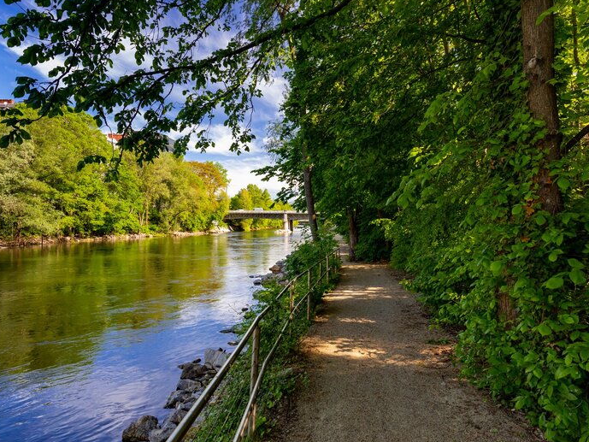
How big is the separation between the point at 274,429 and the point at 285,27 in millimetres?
4497

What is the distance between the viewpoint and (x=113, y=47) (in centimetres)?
389

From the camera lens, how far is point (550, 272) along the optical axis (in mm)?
2860

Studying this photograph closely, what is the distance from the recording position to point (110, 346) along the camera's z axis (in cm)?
905

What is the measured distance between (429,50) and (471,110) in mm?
2643

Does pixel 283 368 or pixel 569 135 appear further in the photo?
pixel 283 368

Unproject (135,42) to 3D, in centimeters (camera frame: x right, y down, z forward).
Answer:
(-208, -236, 466)

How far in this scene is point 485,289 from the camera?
11.3 feet

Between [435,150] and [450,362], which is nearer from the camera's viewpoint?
[435,150]

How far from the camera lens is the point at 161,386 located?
7.29 metres

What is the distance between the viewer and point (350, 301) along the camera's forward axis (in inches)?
363

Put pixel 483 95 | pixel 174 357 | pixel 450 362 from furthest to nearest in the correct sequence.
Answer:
pixel 174 357 → pixel 450 362 → pixel 483 95

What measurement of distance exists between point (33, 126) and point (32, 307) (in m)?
29.3

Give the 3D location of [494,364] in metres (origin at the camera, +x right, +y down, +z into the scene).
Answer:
(2.00, 1.43, 3.39)

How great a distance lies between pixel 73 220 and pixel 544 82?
4521 cm

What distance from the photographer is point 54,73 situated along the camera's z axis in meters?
3.37

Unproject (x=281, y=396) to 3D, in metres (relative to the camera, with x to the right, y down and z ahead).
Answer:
(-0.14, 2.11, 4.21)

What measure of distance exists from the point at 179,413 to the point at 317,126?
6.08 m

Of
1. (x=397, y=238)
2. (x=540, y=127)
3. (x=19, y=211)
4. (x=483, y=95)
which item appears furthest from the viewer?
(x=19, y=211)

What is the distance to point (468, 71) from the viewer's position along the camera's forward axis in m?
4.64

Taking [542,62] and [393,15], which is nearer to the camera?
[542,62]

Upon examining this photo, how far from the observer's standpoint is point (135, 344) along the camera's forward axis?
9.22 m

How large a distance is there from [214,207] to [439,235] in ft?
223
